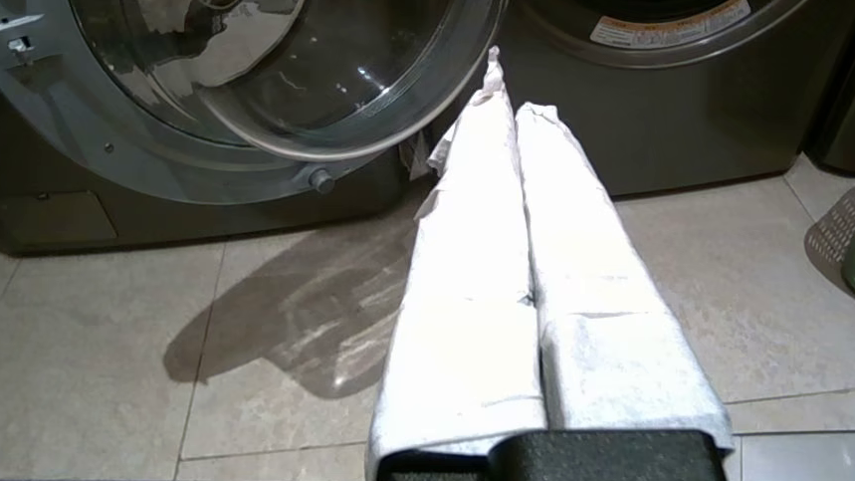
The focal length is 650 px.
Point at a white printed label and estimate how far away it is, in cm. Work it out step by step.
Position in the image: (640, 36)
Edge pixels: (590, 39), (749, 13)
Span in the image = √((749 - 590)² + (39 - 13)²) = 161 px
Real span ≈ 24.5 cm
Distance from the camera = focal length · real span / span in the image = 650 · 24.5 / 161 = 98.9 cm
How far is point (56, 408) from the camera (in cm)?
88.0
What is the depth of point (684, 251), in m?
1.066
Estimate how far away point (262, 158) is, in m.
0.685
